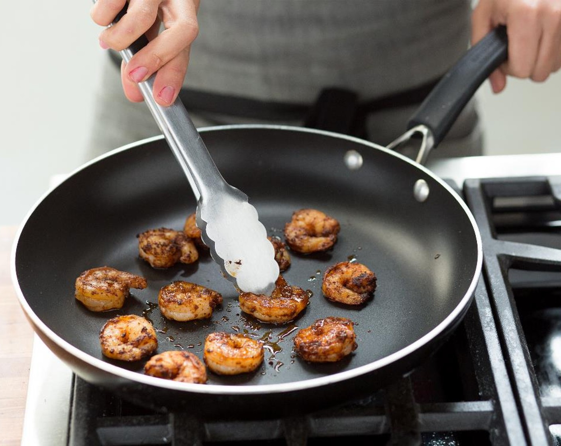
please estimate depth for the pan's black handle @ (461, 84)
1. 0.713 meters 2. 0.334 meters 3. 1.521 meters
1

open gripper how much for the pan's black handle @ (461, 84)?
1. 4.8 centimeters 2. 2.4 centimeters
2

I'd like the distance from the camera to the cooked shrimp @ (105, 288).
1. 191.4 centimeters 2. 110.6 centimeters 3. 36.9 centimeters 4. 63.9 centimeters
4

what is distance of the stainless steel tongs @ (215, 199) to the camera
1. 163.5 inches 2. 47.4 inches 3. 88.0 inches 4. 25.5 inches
4

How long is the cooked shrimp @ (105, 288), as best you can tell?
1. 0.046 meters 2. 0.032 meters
1

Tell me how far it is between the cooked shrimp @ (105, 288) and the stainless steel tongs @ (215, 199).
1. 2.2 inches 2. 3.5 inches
2

